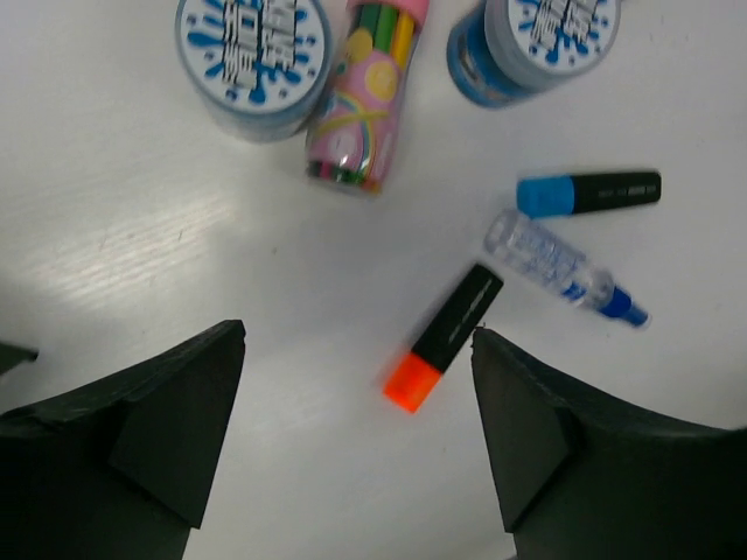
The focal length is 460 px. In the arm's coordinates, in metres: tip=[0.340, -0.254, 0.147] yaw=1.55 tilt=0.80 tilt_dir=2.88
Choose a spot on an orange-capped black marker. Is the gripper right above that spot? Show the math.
Orange-capped black marker: pixel (444, 337)
Spot straight below the gripper: (311, 288)
Error right in the image ≈ 0.081 m
Error up in the image ≈ -0.031 m
Image right, in the arm's axes = (cos(yaw), sin(yaw)) = (cos(1.55), sin(1.55)) = (0.021, 1.000)
Image up, in the arm's axes = (-sin(yaw), cos(yaw)) = (-1.000, 0.021)
Move = error right × image right + error up × image up = 0.081 × (0.021, 1.000) + (-0.031) × (-1.000, 0.021) = (0.033, 0.080) m
Goal = tip + move = (0.340, -0.254) + (0.033, 0.080) = (0.373, -0.174) m
Length of the move = √(0.033² + 0.080²) = 0.087 m
Lined up (within 0.02 m)? 0.087 ≥ 0.02, so no
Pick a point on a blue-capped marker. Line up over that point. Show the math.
Blue-capped marker: pixel (590, 193)
Spot straight below the gripper: (311, 288)
Error right in the image ≈ 0.176 m
Error up in the image ≈ 0.060 m
Image right, in the arm's axes = (cos(yaw), sin(yaw)) = (cos(1.55), sin(1.55)) = (0.021, 1.000)
Image up, in the arm's axes = (-sin(yaw), cos(yaw)) = (-1.000, 0.021)
Move = error right × image right + error up × image up = 0.176 × (0.021, 1.000) + 0.060 × (-1.000, 0.021) = (-0.056, 0.177) m
Goal = tip + move = (0.340, -0.254) + (-0.056, 0.177) = (0.284, -0.077) m
Length of the move = √((-0.056)² + 0.177²) = 0.186 m
Lined up to begin with (within 0.02 m)? 0.186 ≥ 0.02, so no
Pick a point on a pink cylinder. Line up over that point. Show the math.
Pink cylinder: pixel (363, 99)
Spot straight below the gripper: (311, 288)
Error right in the image ≈ 0.021 m
Error up in the image ≈ 0.099 m
Image right, in the arm's axes = (cos(yaw), sin(yaw)) = (cos(1.55), sin(1.55)) = (0.021, 1.000)
Image up, in the arm's axes = (-sin(yaw), cos(yaw)) = (-1.000, 0.021)
Move = error right × image right + error up × image up = 0.021 × (0.021, 1.000) + 0.099 × (-1.000, 0.021) = (-0.099, 0.023) m
Goal = tip + move = (0.340, -0.254) + (-0.099, 0.023) = (0.241, -0.231) m
Length of the move = √((-0.099)² + 0.023²) = 0.102 m
Lined up to begin with (within 0.02 m)? 0.102 ≥ 0.02, so no
